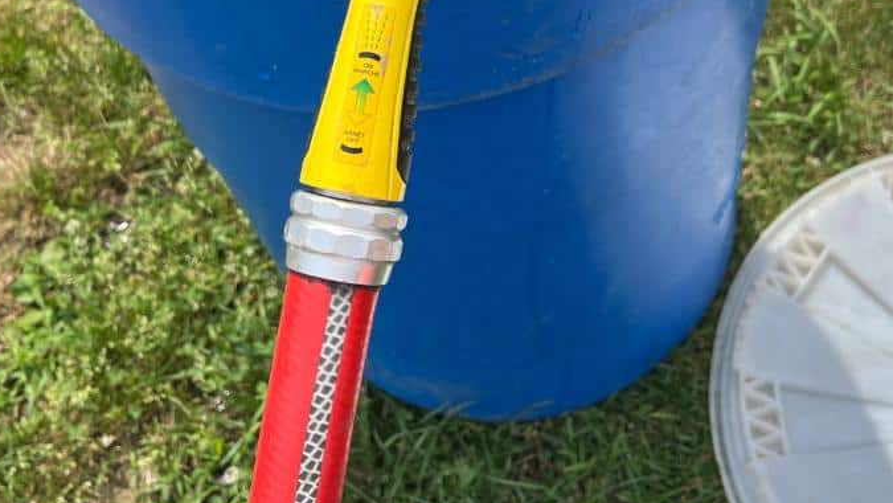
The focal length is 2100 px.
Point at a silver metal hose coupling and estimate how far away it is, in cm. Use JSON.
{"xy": [343, 238], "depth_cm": 57.9}
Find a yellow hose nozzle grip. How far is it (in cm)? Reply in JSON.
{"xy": [379, 48], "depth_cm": 58.6}
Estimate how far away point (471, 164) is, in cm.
77.9
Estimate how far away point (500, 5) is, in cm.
68.0
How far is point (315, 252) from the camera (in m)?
0.580
